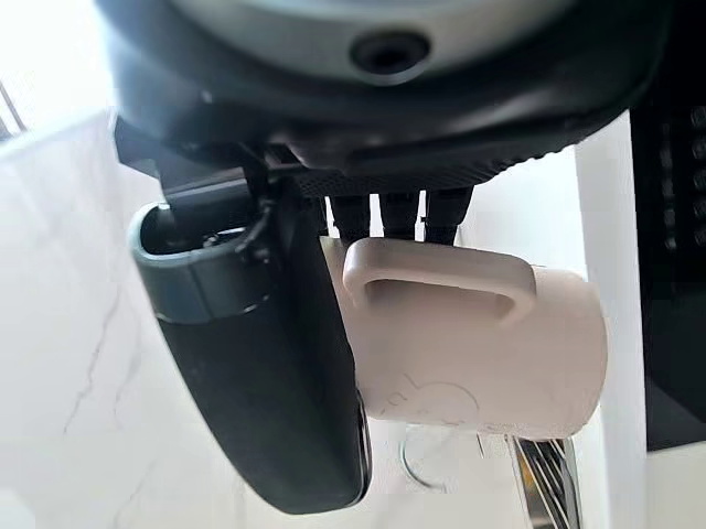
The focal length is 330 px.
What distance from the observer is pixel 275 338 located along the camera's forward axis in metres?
0.062

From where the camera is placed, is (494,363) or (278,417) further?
(494,363)

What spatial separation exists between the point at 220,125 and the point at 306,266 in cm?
2.8

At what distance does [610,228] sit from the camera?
0.864ft

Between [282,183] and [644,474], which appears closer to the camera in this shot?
[282,183]

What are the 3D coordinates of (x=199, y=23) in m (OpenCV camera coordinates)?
(-0.019, -0.031, 0.041)

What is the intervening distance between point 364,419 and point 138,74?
0.098m

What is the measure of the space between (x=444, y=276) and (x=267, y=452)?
0.219ft

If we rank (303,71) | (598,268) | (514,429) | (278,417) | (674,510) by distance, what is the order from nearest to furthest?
(303,71), (278,417), (514,429), (598,268), (674,510)

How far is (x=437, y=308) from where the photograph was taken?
0.368 feet

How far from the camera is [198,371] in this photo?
0.063 m

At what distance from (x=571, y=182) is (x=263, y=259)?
287 millimetres

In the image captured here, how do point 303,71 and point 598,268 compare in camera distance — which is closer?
point 303,71

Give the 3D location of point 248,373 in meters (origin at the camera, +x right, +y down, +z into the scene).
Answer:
(-0.019, 0.018, 0.064)

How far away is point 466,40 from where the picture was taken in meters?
0.041

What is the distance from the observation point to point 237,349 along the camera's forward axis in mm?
62

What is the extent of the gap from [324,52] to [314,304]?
4.3cm

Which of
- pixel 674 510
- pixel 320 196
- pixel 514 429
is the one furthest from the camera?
pixel 674 510

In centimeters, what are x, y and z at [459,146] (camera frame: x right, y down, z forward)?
(1.7, -2.0, 5.1)

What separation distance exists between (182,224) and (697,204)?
15.40 inches

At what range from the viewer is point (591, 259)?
273 millimetres

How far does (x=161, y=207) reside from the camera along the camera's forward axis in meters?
0.063

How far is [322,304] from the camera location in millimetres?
72
